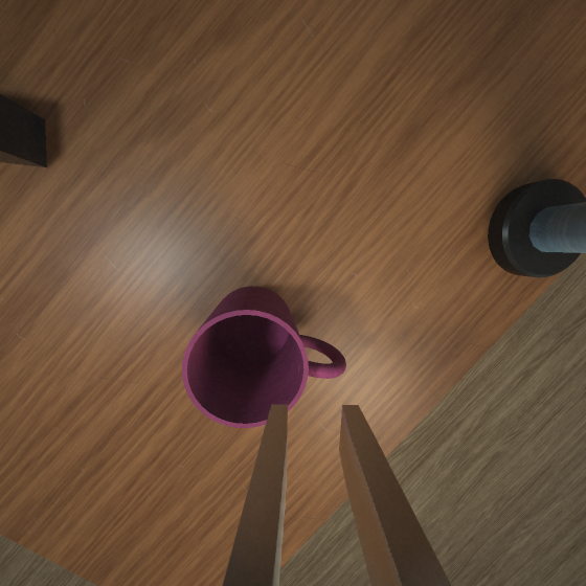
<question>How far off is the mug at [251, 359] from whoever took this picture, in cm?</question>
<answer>From the viewpoint of this photo, the mug at [251, 359] is 27 cm away.</answer>
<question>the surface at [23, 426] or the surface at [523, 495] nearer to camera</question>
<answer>When the surface at [23, 426] and the surface at [523, 495] are compared by distance to the camera, the closer is the surface at [23, 426].</answer>
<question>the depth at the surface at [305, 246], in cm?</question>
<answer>The surface at [305, 246] is at a depth of 26 cm.</answer>
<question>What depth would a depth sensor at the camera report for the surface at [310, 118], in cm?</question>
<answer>The distance between the camera and the surface at [310, 118] comes out to 24 cm.</answer>
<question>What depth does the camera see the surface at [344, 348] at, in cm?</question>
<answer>The z-distance from the camera to the surface at [344, 348] is 28 cm.</answer>
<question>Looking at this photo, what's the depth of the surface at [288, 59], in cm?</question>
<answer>Measured from the camera, the surface at [288, 59] is 23 cm away.</answer>
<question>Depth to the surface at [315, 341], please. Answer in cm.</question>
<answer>The distance between the lens and the surface at [315, 341] is 24 cm.</answer>
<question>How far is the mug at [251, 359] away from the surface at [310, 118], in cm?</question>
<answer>The segment joining the mug at [251, 359] and the surface at [310, 118] has a length of 22 cm.</answer>
